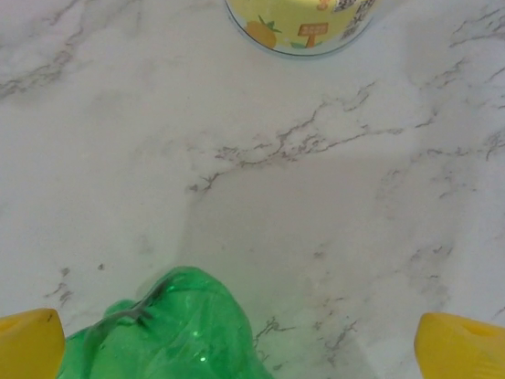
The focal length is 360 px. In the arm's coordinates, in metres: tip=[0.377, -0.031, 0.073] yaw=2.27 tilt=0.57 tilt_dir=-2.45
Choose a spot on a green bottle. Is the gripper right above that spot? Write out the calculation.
Green bottle: pixel (175, 349)
Going straight down, the gripper lands at: (239, 295)
Gap right in the image: about -0.020 m
Gap up in the image: about -0.011 m
Image right, in the arm's axes = (cos(yaw), sin(yaw)) = (cos(2.27), sin(2.27)) = (-0.644, 0.765)
Image up, in the arm's axes = (-sin(yaw), cos(yaw)) = (-0.765, -0.644)
Move = gap right * image right + gap up * image up = -0.020 * (-0.644, 0.765) + (-0.011) * (-0.765, -0.644) = (0.021, -0.008) m
Target = tip + move = (0.377, -0.031) + (0.021, -0.008) = (0.398, -0.039) m
Length of the move = sqrt(0.021^2 + (-0.008)^2) = 0.022 m
Lined up (within 0.02 m)? 0.022 >= 0.02, so no
